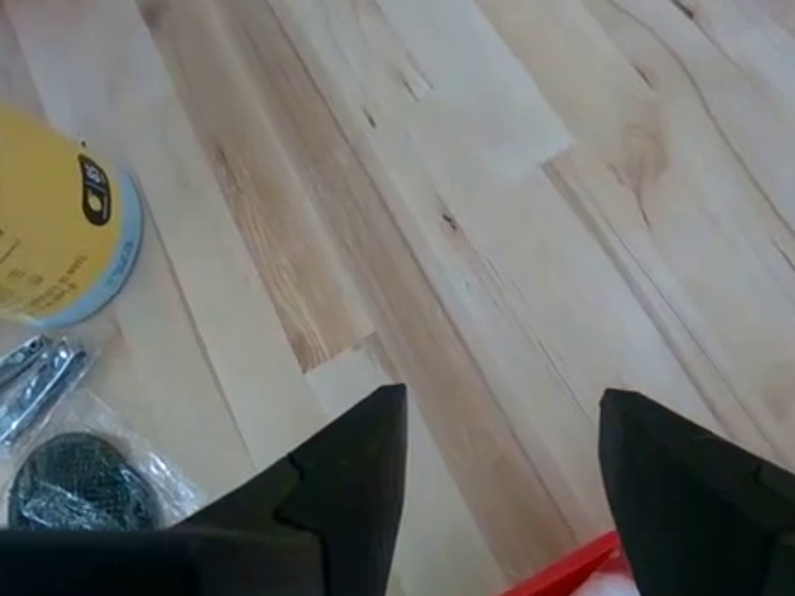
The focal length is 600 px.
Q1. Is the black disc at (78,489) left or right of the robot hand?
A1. left

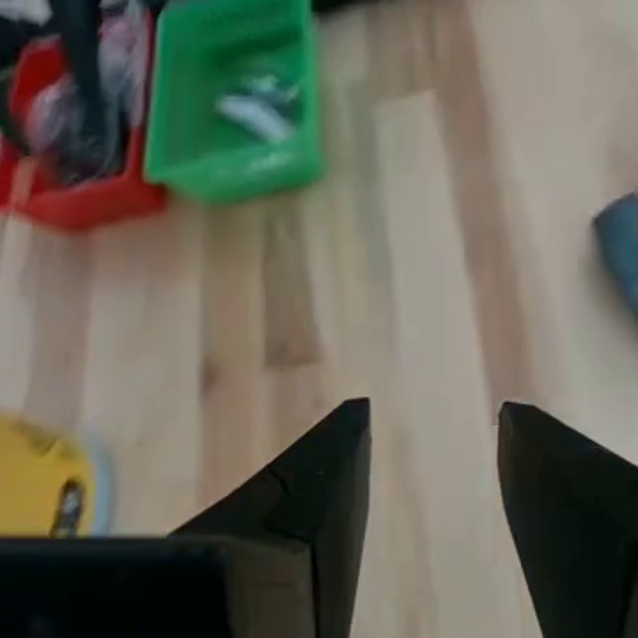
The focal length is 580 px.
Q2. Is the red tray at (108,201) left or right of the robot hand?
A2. left

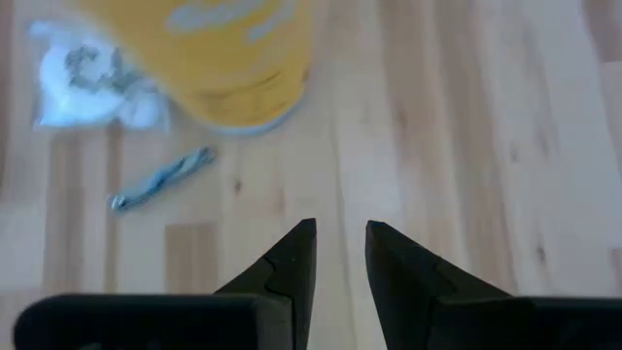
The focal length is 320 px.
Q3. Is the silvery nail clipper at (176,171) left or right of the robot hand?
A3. left

